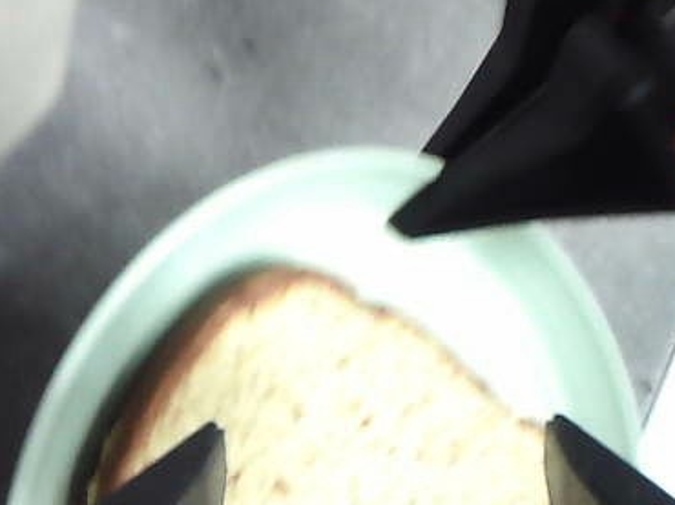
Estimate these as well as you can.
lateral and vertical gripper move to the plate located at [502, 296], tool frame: right: 3.5 centimetres, then down: 3.6 centimetres
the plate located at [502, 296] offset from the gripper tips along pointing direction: 13.4 centimetres
